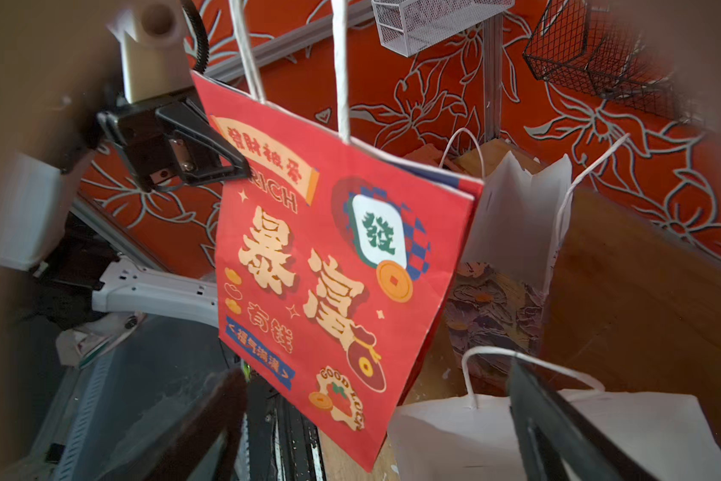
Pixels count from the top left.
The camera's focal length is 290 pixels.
How far forward of the tool tip is the red paper bag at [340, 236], along the tool axis?
Answer: Along the tool axis, the red paper bag sits beyond the tool tip by 129 mm.
gripper has to go left to reach the red paper bag? Write 1 for yes and 0 for no.
Answer: 1
